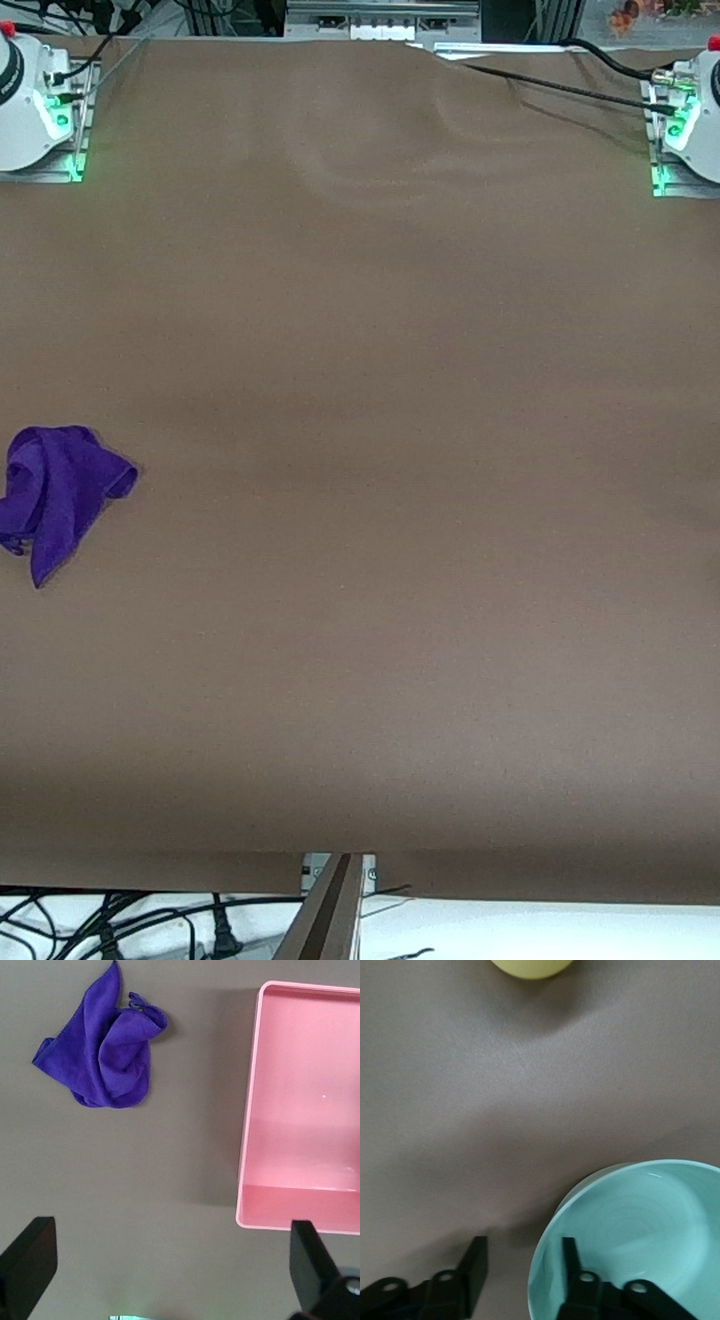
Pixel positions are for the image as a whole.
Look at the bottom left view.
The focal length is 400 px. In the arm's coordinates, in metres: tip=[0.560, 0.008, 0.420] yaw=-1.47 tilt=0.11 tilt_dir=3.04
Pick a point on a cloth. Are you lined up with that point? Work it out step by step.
Cloth: pixel (106, 1049)
Spot straight below the gripper: (199, 1056)
Offset right in the picture ≈ -0.121 m
Offset up in the picture ≈ 0.020 m
Picture right, in the arm's axes = (cos(yaw), sin(yaw)) = (cos(-1.47), sin(-1.47)) = (0.101, -0.995)
Picture up, in the arm's axes = (-sin(yaw), cos(yaw)) = (0.995, 0.101)
Move = offset right × picture right + offset up × picture up = -0.121 × (0.101, -0.995) + 0.020 × (0.995, 0.101) = (0.008, 0.122) m
Goal = tip + move = (0.560, 0.008) + (0.008, 0.122) = (0.568, 0.130) m
Distance to move = √(0.008² + 0.122²) = 0.122 m
Lined up (within 0.02 m)? 0.122 ≥ 0.02, so no
